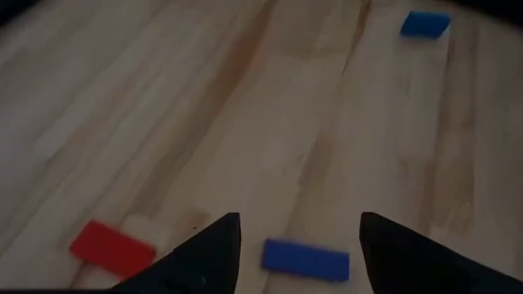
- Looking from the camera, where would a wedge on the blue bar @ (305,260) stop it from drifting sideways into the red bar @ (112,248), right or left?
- left
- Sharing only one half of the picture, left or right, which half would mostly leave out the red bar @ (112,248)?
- right
